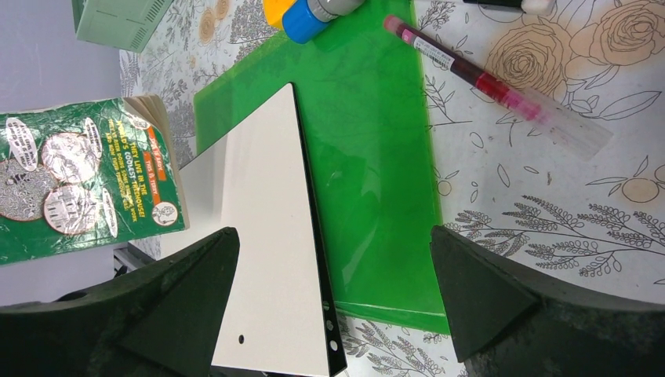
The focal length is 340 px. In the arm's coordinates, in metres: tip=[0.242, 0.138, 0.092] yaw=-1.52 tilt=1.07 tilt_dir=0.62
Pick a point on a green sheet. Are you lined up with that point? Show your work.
Green sheet: pixel (354, 74)
Where the gripper would land if it went straight down: (432, 217)
Offset right in the picture: about -0.063 m
Offset up in the picture: about 0.100 m
Picture right, in the arm's axes = (cos(yaw), sin(yaw)) = (cos(-1.52), sin(-1.52)) = (0.051, -0.999)
Picture up, in the arm's axes = (-sin(yaw), cos(yaw)) = (0.999, 0.051)
Move = offset right * picture right + offset up * picture up = -0.063 * (0.051, -0.999) + 0.100 * (0.999, 0.051) = (0.097, 0.068) m
Target = tip + move = (0.242, 0.138) + (0.097, 0.068) = (0.339, 0.206) m
Distance to move = sqrt(0.097^2 + 0.068^2) = 0.118 m
Lined up (within 0.02 m)? 0.118 >= 0.02, so no
